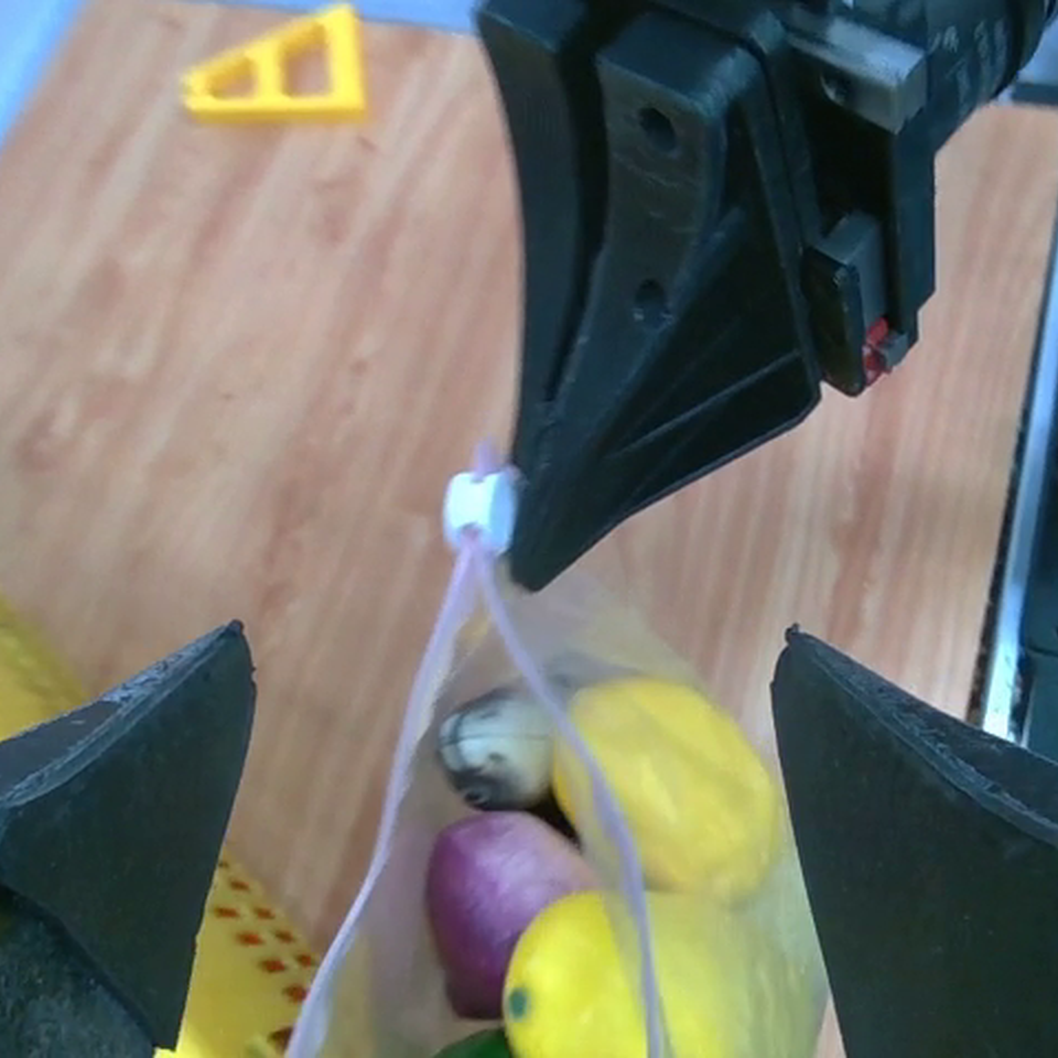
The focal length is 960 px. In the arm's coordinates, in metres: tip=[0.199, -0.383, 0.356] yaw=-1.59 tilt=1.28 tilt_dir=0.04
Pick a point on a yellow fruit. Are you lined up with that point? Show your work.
Yellow fruit: pixel (695, 794)
Going straight down, the gripper lands at: (599, 778)
Error right in the image: about 0.027 m
Error up in the image: about -0.003 m
Image right, in the arm's axes = (cos(yaw), sin(yaw)) = (cos(-1.59), sin(-1.59)) = (-0.019, -1.000)
Image up, in the arm's axes = (-sin(yaw), cos(yaw)) = (1.000, -0.019)
Move = error right * image right + error up * image up = 0.027 * (-0.019, -1.000) + (-0.003) * (1.000, -0.019) = (-0.004, -0.027) m
New position = tip + move = (0.199, -0.383) + (-0.004, -0.027) = (0.195, -0.410) m
Distance to move = sqrt((-0.004)^2 + (-0.027)^2) = 0.027 m
Lined up (within 0.02 m)? 0.027 >= 0.02, so no
